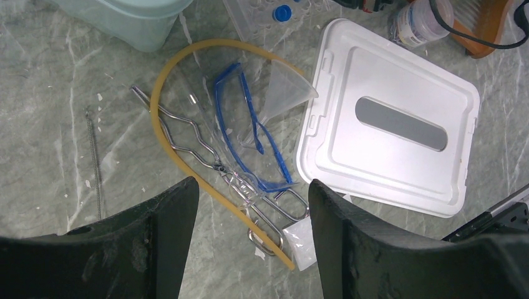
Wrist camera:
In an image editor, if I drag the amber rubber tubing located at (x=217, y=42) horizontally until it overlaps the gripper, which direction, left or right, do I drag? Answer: right
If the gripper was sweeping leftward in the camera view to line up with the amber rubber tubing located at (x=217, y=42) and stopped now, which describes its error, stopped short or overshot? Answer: stopped short
